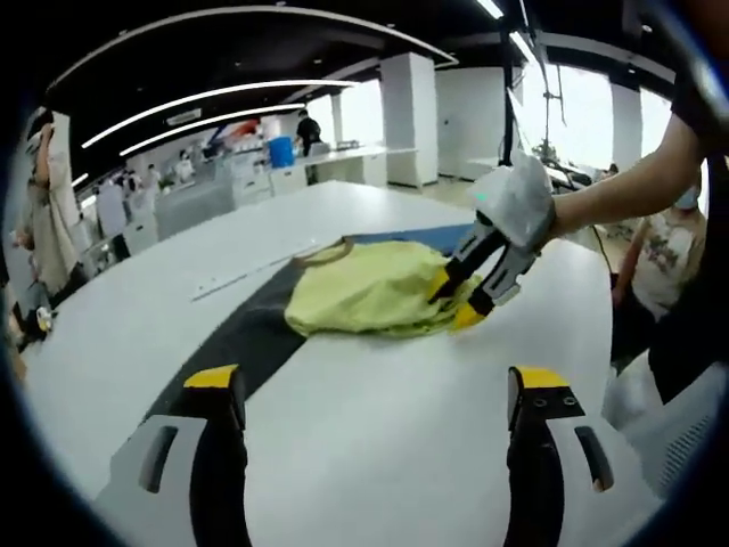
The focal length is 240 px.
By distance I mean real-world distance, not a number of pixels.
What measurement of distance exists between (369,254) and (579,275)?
16.92 inches

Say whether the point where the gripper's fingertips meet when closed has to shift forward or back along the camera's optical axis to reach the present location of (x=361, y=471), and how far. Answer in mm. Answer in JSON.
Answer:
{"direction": "forward", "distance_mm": 23}

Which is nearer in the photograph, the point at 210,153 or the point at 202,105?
the point at 202,105

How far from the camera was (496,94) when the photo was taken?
326.4cm

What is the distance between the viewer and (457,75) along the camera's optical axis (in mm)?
3547

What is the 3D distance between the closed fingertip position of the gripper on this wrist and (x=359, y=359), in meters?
0.141

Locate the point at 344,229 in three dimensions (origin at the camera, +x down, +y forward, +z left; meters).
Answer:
(-0.095, 0.587, 0.073)

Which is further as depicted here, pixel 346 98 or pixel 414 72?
pixel 346 98

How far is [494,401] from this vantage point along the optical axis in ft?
0.623

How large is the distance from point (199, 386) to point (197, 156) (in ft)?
21.723

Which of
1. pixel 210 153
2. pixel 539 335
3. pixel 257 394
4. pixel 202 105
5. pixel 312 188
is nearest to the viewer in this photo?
pixel 257 394

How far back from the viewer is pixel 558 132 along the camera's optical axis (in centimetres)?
263.6

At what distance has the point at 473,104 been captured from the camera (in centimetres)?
366.3

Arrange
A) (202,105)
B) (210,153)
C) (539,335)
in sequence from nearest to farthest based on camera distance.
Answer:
(539,335), (202,105), (210,153)

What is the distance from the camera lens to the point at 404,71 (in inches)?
124.36

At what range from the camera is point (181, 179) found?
3830 mm

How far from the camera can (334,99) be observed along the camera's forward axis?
5126 mm

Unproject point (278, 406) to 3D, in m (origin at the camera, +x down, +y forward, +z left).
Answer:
(0.140, 0.203, 0.097)

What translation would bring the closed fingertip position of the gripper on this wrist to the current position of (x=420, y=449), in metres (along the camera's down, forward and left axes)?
(0.104, 0.037, -0.043)

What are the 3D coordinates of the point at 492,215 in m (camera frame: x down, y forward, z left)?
(-0.046, 0.191, -0.104)

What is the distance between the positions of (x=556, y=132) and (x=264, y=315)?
4.585 m

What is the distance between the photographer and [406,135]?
12.489 ft

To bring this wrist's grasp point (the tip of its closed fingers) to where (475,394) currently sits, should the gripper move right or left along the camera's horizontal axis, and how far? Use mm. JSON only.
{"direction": "right", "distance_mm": 103}

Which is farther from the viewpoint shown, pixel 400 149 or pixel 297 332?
pixel 400 149

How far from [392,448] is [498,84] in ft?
17.214

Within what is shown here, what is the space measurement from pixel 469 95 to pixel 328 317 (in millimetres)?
5203

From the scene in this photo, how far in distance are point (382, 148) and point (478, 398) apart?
397.5cm
